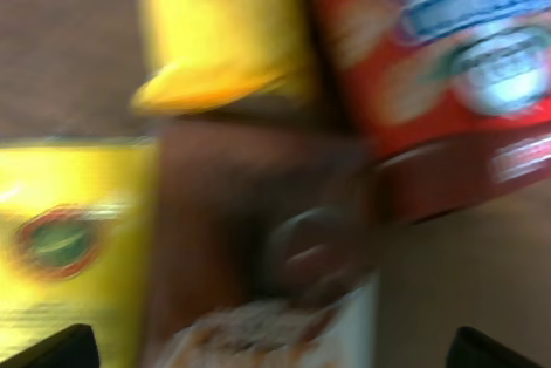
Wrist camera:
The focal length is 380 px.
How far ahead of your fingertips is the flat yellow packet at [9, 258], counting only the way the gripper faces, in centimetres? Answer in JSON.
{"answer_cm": 3.1}
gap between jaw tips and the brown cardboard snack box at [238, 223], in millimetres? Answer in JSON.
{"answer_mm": 40}
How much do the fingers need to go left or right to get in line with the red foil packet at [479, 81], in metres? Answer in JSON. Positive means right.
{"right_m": 0.066}
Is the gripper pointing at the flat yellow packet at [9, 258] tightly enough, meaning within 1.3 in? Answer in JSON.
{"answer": false}
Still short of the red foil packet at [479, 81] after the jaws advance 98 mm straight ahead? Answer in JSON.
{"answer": false}
